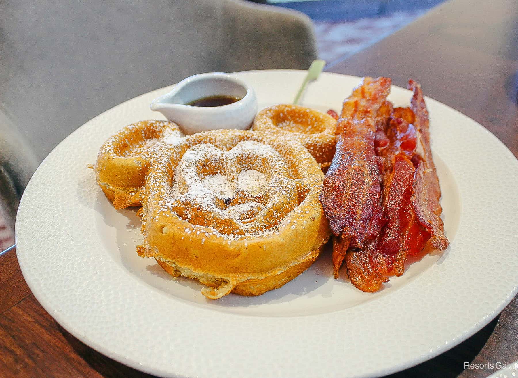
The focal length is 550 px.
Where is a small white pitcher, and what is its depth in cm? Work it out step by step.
Position in the image: (212, 113)
Edges: (150, 105), (256, 102)
Size in pixels = √((256 − 150)² + (105 − 102)²) = 106 px
Actual size ≈ 8.2 cm
Depth = focal length × actual size ÷ size in pixels = 550 × 8.2 ÷ 106 = 42.5 cm
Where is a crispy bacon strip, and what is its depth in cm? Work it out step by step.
Position in the image: (356, 167)
Edges: (339, 267), (365, 77)
Size in pixels = √((365 − 339)² + (267 − 77)²) = 192 px
Actual size ≈ 12.3 cm
Depth = focal length × actual size ÷ size in pixels = 550 × 12.3 ÷ 192 = 35.2 cm
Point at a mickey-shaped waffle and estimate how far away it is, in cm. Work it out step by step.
Position in the image: (230, 210)
Edges: (98, 177), (328, 232)
Size in pixels = √((328 − 98)² + (232 − 177)²) = 236 px
Actual size ≈ 14.2 cm
Depth = focal length × actual size ÷ size in pixels = 550 × 14.2 ÷ 236 = 33.1 cm
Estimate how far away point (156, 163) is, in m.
0.37
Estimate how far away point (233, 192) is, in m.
0.35
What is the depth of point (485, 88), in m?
0.53
